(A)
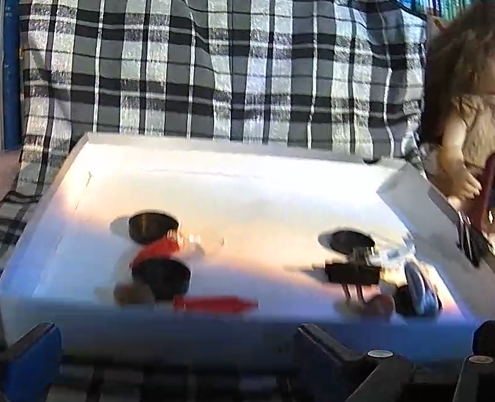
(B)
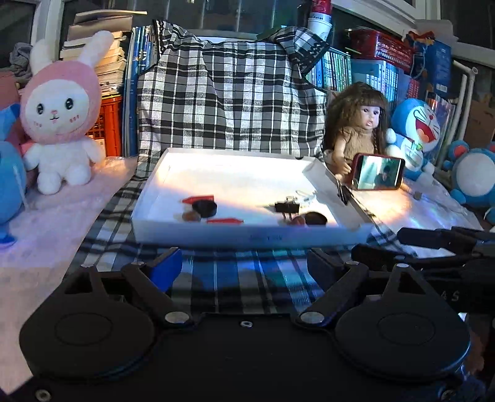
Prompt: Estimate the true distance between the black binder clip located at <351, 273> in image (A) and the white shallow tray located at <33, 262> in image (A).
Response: 19.1 cm

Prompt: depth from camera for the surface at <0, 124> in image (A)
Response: 42.4 cm

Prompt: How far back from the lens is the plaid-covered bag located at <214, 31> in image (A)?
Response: 41.1 cm

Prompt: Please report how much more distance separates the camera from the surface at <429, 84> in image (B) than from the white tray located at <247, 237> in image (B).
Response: 28.4 cm

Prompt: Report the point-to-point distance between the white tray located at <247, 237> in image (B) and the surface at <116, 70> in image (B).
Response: 40.2 cm

